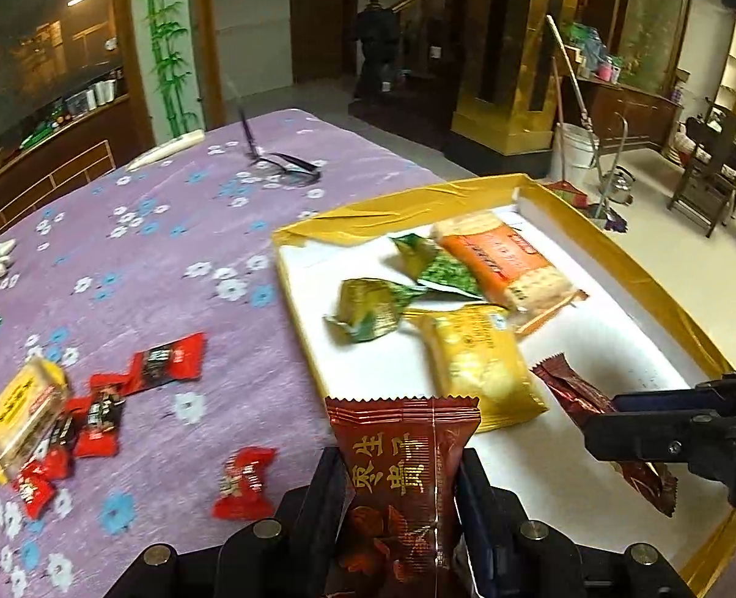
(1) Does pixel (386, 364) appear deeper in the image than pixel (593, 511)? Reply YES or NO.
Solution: YES
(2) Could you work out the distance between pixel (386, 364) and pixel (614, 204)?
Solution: around 2.479 meters
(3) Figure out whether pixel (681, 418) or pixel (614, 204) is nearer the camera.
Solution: pixel (681, 418)
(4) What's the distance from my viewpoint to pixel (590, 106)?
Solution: around 1.937 meters
